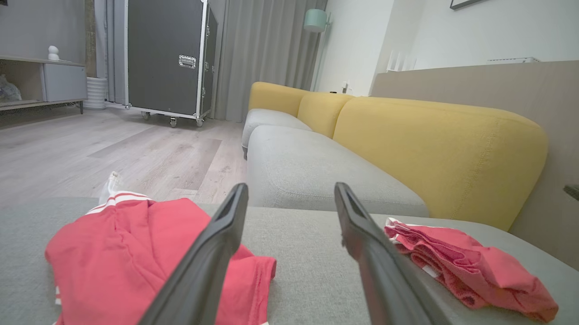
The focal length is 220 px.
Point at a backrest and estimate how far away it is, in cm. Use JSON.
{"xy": [463, 151], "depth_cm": 69.4}
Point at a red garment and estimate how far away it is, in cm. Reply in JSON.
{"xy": [115, 252], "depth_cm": 18.9}
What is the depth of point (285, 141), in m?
1.06
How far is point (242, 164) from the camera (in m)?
1.68
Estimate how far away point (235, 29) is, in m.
3.05
